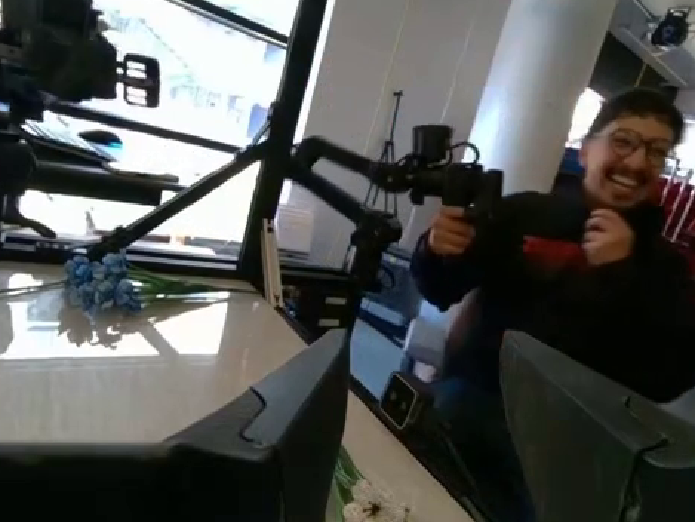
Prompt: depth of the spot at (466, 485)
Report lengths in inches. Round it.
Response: Somewhere near 17 inches.

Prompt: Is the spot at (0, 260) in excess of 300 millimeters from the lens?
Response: Yes.

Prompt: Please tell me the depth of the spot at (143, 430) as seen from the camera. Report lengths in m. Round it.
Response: Looks like 0.41 meters.

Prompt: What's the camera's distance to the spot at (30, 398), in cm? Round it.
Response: Somewhere near 41 centimeters.

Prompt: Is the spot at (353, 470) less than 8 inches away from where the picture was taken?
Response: No.

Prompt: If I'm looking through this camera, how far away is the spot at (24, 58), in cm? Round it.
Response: Maybe 49 centimeters.

